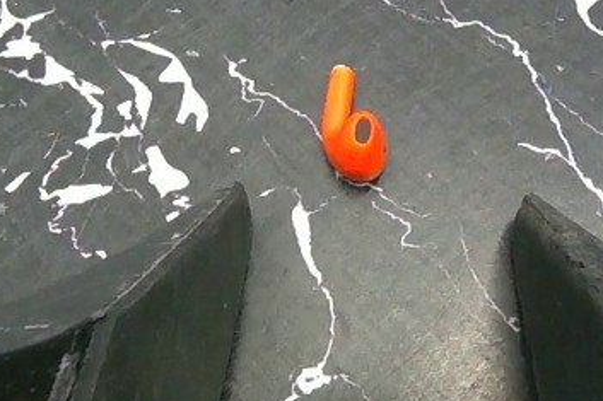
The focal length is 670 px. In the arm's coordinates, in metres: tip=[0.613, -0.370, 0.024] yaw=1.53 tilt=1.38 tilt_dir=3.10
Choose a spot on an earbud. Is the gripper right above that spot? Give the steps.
Earbud: pixel (354, 139)
Going straight down, the gripper lands at: (378, 221)
Offset right in the image ~ -0.006 m
Offset up in the image ~ 0.014 m
Image right, in the arm's axes = (cos(yaw), sin(yaw)) = (cos(1.53), sin(1.53)) = (0.041, 0.999)
Image up, in the arm's axes = (-sin(yaw), cos(yaw)) = (-0.999, 0.041)
Move = offset right * image right + offset up * image up = -0.006 * (0.041, 0.999) + 0.014 * (-0.999, 0.041) = (-0.014, -0.005) m
Goal = tip + move = (0.613, -0.370) + (-0.014, -0.005) = (0.599, -0.375) m
Distance to move = sqrt((-0.014)**2 + (-0.005)**2) = 0.015 m
Lined up (within 0.02 m)? 0.015 < 0.02, so yes
